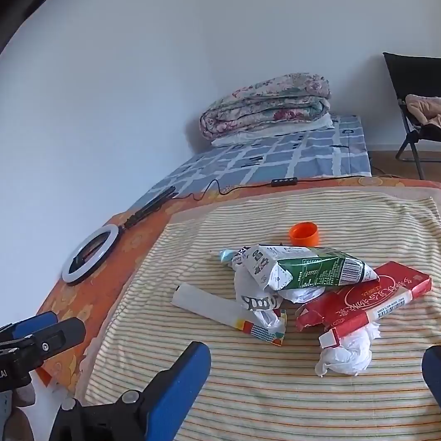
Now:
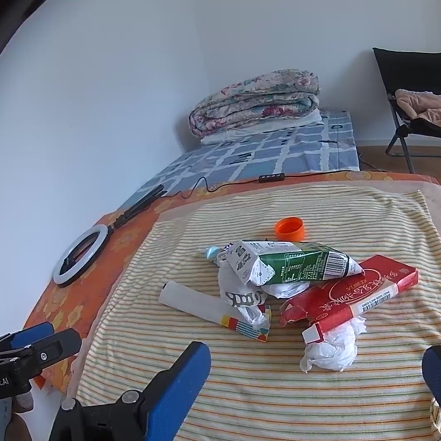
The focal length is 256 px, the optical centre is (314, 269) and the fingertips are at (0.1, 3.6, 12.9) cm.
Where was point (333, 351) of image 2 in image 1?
[348, 356]
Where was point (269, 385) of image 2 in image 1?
[285, 389]
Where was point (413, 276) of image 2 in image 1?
[427, 283]
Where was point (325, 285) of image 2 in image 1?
[341, 291]
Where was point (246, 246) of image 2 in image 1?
[263, 250]
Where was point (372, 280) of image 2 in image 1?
[387, 286]
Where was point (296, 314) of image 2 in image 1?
[311, 319]
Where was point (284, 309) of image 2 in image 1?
[300, 314]
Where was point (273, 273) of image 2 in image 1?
[291, 278]
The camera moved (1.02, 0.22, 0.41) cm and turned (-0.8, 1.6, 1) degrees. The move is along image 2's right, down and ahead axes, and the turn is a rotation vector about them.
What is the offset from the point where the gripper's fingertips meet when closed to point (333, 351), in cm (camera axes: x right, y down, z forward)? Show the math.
Same point in image 1: (348, 356)
Lens distortion: small
Corrected for the turn = (348, 356) rotated by (0.8, -1.6, -1) degrees = (342, 351)
Disparity in x = 342 - 333 = 9 px, too small to triangulate
Depth ≈ 23.7 cm
Right of the camera ≈ 1.8 cm
Down from the camera ≈ 7.8 cm
Offset = (right, down, depth) - fingertips = (1.8, 7.8, 23.7) - (0.1, 3.6, 12.9) = (1.7, 4.2, 10.8) cm
Would closing now pinch that exact spot? no
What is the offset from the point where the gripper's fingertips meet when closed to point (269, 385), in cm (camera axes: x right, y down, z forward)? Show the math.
Same point in image 1: (285, 389)
Lens distortion: too large to triangulate
Depth ≈ 24.4 cm
Right of the camera ≈ -4.6 cm
Down from the camera ≈ 12.1 cm
Offset = (right, down, depth) - fingertips = (-4.6, 12.1, 24.4) - (0.1, 3.6, 12.9) = (-4.7, 8.5, 11.5) cm
Would closing now pinch that exact spot? no
